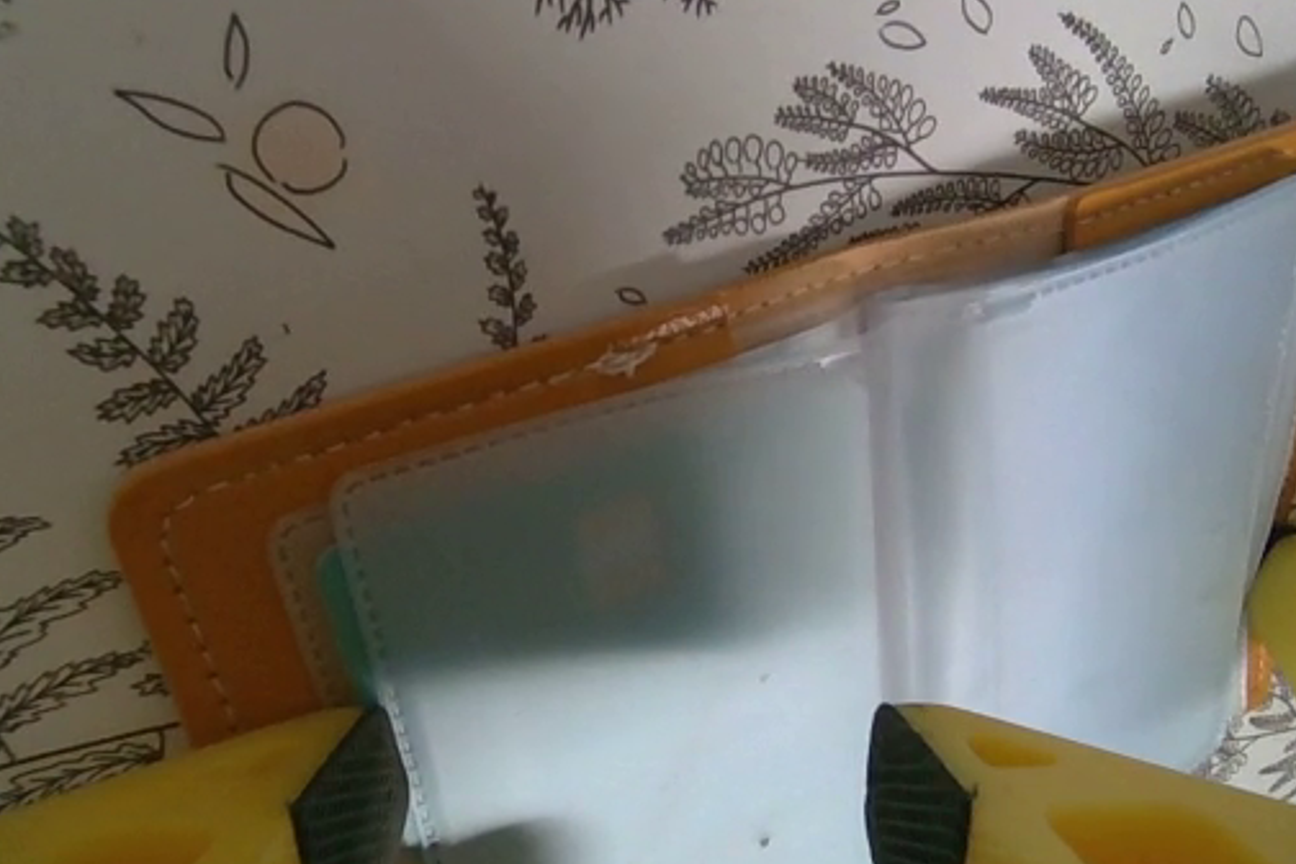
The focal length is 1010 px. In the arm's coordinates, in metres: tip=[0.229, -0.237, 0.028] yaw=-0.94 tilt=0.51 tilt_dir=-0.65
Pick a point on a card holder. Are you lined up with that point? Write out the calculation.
Card holder: at (631, 615)
Where the gripper would land: (595, 707)
Offset right in the picture ≈ 0.004 m
Offset up in the picture ≈ 0.009 m
Picture right, in the arm's axes = (cos(yaw), sin(yaw)) = (cos(-0.94), sin(-0.94)) = (0.590, -0.808)
Picture up, in the arm's axes = (-sin(yaw), cos(yaw)) = (0.808, 0.590)
Move = offset right × picture right + offset up × picture up = 0.004 × (0.590, -0.808) + 0.009 × (0.808, 0.590) = (0.010, 0.002) m
Goal = tip + move = (0.229, -0.237) + (0.010, 0.002) = (0.239, -0.235) m
Distance to move = √(0.010² + 0.002²) = 0.010 m
Lined up (within 0.02 m)? 0.010 < 0.02, so yes
